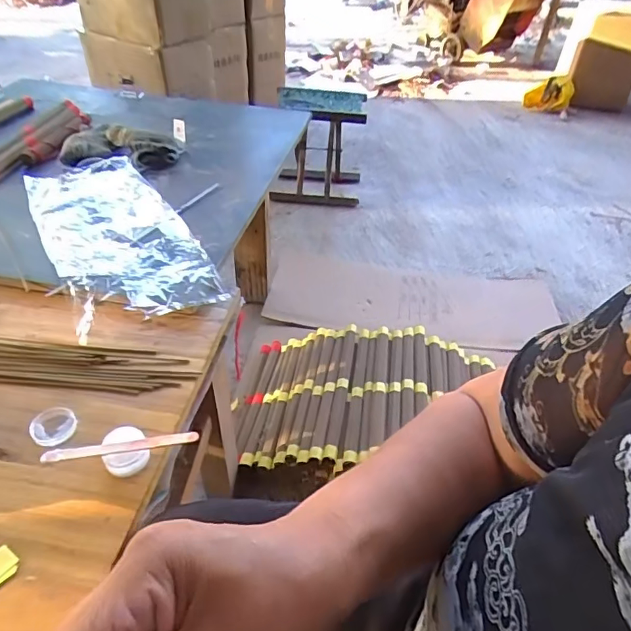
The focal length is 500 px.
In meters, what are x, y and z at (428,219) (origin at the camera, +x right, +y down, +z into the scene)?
(0.356, -0.302, 1.555)

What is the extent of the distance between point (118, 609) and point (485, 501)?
197 millimetres

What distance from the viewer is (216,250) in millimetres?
643

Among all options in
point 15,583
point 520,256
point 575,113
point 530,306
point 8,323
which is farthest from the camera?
point 575,113

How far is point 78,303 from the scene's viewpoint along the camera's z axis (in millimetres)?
553

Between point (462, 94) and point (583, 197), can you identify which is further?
point (462, 94)

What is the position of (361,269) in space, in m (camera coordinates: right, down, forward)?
(0.124, -0.124, 1.342)

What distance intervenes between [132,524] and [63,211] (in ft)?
1.49

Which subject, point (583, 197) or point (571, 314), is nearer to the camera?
point (571, 314)

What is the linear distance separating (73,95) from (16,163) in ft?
1.17

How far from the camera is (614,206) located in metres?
1.70

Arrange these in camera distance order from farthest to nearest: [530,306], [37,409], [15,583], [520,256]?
[520,256] > [530,306] > [37,409] > [15,583]

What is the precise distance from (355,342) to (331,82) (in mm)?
1953

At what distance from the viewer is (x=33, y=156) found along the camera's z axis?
2.691ft

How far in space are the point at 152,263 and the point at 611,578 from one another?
0.56 meters

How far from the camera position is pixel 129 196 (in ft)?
2.38

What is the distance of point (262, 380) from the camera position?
1040 mm

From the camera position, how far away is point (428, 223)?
1.53m

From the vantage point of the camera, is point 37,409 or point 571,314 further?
point 571,314

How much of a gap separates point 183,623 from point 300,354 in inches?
33.39

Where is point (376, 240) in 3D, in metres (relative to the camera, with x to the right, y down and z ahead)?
(0.180, -0.223, 1.466)

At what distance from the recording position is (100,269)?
57.9 cm

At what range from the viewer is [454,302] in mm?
1257
